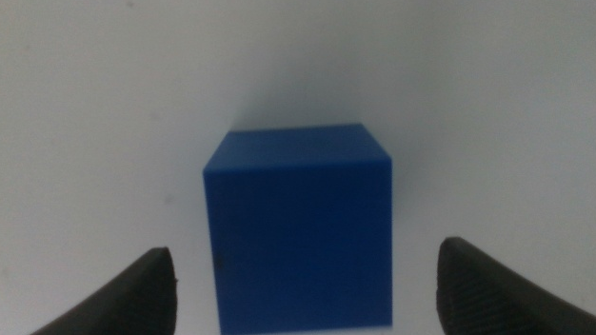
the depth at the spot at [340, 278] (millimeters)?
131 millimetres
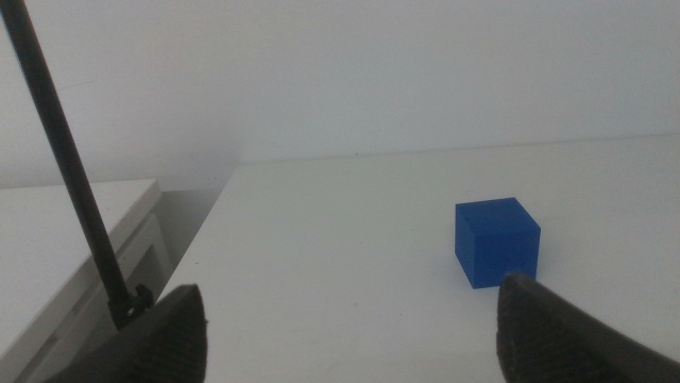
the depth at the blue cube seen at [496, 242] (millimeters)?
363 millimetres
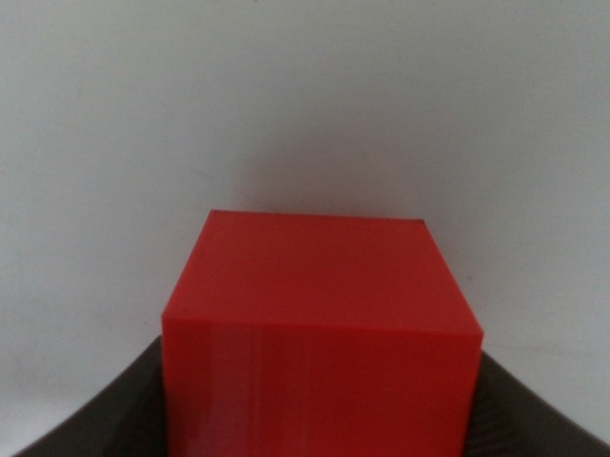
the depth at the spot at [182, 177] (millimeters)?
148 millimetres
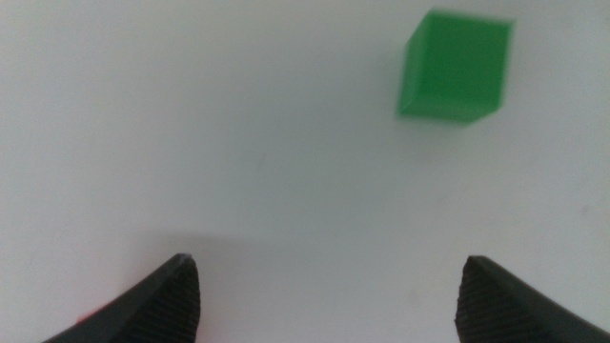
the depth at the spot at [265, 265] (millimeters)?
301 millimetres
